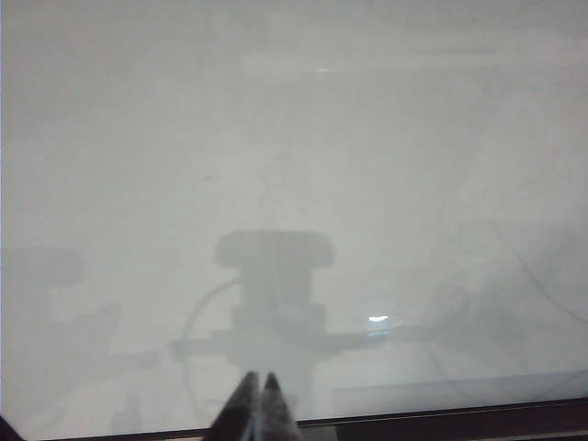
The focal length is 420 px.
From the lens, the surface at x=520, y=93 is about 10.4 in away.
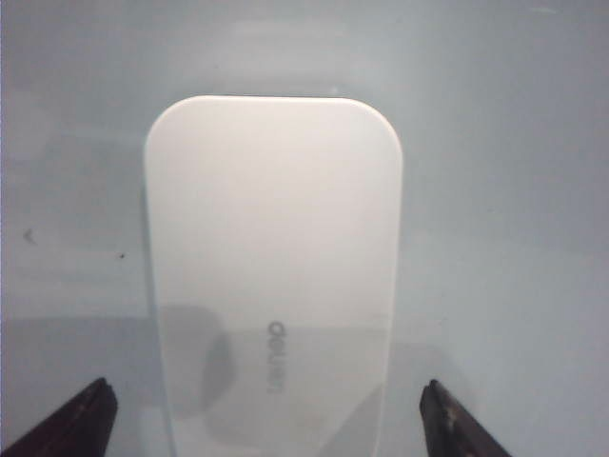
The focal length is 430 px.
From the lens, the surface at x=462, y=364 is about 6.4 in away.
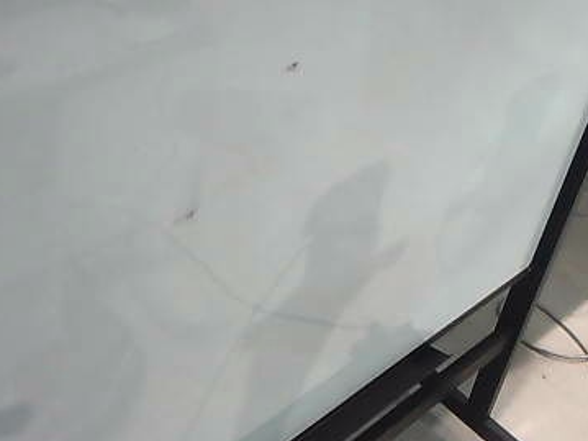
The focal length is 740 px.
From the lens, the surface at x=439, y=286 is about 34.9 in away.
